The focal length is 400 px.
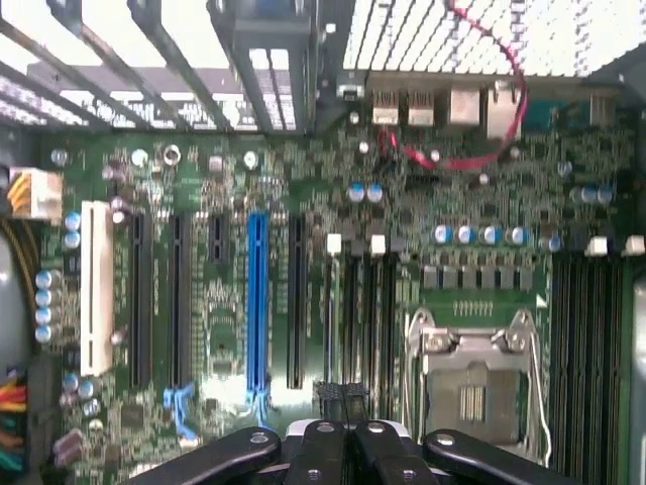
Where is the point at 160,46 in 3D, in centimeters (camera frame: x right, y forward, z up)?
(-4.8, 11.7, 6.0)

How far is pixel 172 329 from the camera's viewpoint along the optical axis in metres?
0.21

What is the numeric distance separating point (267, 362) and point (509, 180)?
16.5 cm

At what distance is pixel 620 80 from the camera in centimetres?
18.2

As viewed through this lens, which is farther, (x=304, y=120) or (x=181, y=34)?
(x=304, y=120)

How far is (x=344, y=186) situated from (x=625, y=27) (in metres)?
0.13

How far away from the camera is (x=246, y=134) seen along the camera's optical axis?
211 millimetres

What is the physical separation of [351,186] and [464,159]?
6.5cm

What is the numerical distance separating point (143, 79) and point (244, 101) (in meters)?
0.04

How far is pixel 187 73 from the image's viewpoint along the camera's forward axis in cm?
13.7

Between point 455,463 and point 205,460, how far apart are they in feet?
0.17

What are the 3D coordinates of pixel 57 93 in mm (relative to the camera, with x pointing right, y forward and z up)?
(-106, 158, 62)

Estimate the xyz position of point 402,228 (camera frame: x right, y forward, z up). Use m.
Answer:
(0.043, 0.216, 0.010)

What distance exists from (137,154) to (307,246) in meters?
0.10

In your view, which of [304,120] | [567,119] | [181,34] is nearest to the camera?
[181,34]

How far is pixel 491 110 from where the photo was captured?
0.613 feet

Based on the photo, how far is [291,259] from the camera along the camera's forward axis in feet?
0.69

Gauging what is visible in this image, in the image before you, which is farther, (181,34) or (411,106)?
(411,106)

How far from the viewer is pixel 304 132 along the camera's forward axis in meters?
0.21

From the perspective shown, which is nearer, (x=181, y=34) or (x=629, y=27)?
(x=181, y=34)

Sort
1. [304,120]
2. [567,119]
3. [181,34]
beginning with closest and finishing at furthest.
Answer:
[181,34] < [304,120] < [567,119]

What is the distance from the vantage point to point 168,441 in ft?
0.70

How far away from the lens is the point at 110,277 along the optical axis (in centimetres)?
20.6
